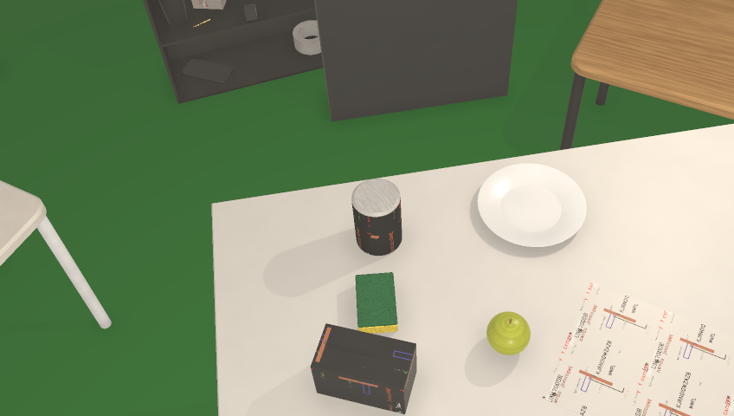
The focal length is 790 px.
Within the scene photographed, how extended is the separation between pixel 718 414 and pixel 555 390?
0.706 ft

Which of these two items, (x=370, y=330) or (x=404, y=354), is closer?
(x=404, y=354)

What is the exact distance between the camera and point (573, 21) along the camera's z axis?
2.558 meters

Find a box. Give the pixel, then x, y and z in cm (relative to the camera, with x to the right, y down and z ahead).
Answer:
(364, 368), at (-0.3, 21.2, 103.8)

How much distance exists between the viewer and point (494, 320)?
1109 millimetres

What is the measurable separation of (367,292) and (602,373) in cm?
35.4

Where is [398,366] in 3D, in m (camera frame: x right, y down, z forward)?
(0.042, 0.208, 1.038)

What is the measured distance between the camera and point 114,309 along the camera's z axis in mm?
1973

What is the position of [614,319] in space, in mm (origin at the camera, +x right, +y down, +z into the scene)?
(362, 163, 1154)

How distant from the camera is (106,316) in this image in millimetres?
1917

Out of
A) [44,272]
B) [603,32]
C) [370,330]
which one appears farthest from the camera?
[44,272]

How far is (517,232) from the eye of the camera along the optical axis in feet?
4.101

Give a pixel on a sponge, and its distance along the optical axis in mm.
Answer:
(376,302), 1165 mm

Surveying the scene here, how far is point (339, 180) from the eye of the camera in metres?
2.194

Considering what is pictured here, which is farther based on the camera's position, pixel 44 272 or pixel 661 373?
pixel 44 272

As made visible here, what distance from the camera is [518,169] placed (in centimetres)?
132.5

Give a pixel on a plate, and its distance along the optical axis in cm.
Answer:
(531, 204), 128.9 cm

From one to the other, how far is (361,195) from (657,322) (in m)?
0.471

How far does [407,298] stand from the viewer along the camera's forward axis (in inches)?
47.13

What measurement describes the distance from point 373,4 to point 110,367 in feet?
3.643

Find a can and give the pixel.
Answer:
[377,217]
